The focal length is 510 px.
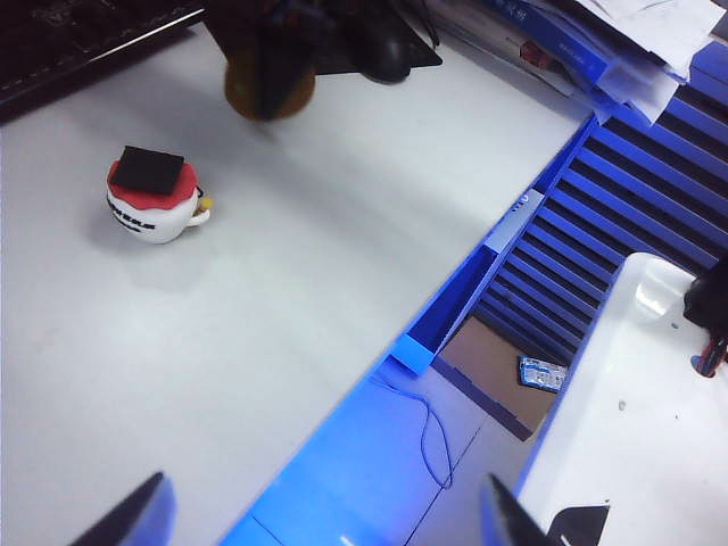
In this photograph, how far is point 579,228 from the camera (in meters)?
1.05

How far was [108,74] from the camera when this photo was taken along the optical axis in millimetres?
454

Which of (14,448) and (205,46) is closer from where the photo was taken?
(14,448)

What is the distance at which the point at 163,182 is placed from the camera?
1.040ft

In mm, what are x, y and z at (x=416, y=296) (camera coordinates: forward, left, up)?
(376, -32, -16)

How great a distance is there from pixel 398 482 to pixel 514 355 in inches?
17.33

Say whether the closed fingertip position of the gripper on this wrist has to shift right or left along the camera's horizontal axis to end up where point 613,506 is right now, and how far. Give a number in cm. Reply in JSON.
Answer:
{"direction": "right", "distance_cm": 15.0}

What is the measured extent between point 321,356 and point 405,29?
446mm

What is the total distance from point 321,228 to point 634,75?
17.07 inches

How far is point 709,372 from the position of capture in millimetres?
388

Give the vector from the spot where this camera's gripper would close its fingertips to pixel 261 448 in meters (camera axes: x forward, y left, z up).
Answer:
(0.187, 0.052, -0.057)

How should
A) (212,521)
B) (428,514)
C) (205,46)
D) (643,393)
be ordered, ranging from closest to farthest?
1. (212,521)
2. (643,393)
3. (205,46)
4. (428,514)

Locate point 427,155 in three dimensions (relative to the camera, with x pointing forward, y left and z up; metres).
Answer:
(0.491, -0.051, 0.113)

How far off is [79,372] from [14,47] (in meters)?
0.27

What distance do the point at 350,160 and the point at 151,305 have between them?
0.22m

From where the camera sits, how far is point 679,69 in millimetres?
549

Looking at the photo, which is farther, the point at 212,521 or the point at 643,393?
the point at 643,393

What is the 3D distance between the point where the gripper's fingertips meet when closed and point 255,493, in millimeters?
195

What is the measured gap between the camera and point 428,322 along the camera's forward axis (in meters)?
1.07

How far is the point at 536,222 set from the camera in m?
1.09

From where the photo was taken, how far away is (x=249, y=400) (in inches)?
11.69

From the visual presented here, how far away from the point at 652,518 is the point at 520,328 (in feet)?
3.25

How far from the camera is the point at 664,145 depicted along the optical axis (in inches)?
34.92

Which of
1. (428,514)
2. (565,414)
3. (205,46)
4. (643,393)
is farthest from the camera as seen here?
(428,514)

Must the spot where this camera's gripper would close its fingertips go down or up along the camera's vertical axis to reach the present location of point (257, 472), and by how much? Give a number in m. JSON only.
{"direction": "down", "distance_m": 0.067}

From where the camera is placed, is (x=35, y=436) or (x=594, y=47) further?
(x=594, y=47)

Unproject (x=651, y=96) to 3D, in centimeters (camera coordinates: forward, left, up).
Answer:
(62.9, -33.6, 21.6)
